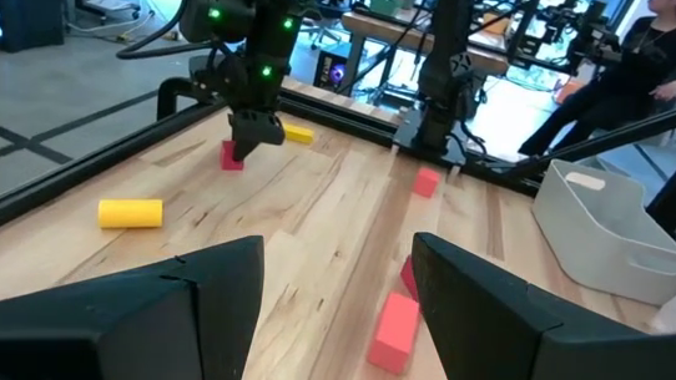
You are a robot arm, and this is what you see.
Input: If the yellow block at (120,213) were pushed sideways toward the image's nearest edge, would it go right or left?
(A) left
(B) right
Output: A
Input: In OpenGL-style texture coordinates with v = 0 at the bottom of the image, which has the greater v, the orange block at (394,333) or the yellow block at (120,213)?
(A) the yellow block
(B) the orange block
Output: A
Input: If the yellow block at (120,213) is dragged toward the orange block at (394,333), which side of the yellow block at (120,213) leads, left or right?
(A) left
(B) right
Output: B
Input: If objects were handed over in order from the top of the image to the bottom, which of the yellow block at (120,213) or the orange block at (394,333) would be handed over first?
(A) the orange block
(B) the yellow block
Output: B
